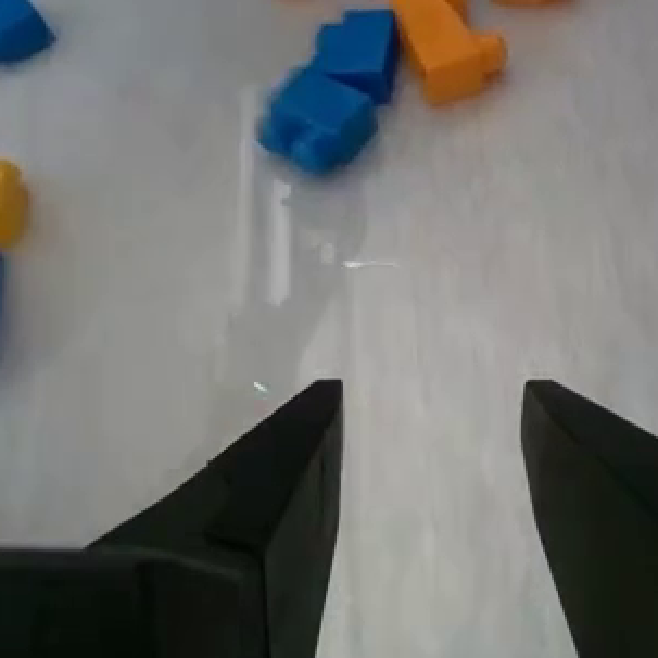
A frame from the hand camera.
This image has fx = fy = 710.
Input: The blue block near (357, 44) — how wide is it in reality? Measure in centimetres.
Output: 5.9 centimetres.
